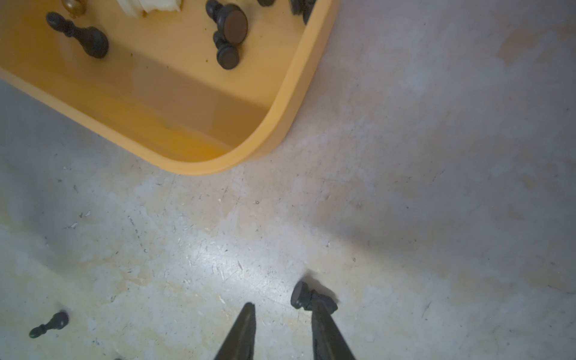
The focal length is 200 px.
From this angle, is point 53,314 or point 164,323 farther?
point 53,314

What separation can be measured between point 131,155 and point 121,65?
2.71 inches

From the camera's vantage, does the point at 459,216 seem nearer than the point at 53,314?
Yes

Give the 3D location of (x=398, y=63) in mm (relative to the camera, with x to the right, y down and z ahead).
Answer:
(73, -75, 129)

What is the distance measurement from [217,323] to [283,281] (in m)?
0.069

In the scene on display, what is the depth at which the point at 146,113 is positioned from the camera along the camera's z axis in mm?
160

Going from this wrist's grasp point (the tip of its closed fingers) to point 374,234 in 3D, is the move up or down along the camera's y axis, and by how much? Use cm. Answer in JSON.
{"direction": "up", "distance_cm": 2.1}

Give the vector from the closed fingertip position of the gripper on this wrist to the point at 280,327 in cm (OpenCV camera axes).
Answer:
(-0.4, 5.0, 6.2)

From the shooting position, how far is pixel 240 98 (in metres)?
0.149

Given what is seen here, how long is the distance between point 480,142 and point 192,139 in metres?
0.191

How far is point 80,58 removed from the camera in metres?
0.173

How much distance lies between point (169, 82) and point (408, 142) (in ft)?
0.595

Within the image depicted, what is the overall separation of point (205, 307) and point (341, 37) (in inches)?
8.60

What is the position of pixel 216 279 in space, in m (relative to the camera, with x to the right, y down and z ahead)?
(-0.056, 0.069, 0.166)

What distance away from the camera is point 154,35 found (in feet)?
0.526

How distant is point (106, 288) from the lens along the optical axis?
0.627 feet

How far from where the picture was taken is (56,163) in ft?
0.636

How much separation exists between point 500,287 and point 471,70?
12.6 cm

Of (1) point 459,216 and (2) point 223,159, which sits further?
(1) point 459,216

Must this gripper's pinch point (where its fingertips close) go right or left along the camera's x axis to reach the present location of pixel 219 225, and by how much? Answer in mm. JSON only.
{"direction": "left", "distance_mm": 53}

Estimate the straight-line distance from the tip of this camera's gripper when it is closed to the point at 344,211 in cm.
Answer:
7.2

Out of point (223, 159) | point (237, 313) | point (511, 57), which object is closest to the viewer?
point (223, 159)

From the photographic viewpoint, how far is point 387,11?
12.8 centimetres

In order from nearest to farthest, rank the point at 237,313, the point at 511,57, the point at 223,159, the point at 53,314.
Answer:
the point at 223,159, the point at 511,57, the point at 237,313, the point at 53,314

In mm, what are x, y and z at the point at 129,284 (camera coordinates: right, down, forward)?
(-143, 82, 185)

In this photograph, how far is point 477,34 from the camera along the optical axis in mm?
120

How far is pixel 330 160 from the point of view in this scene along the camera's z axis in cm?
14.1
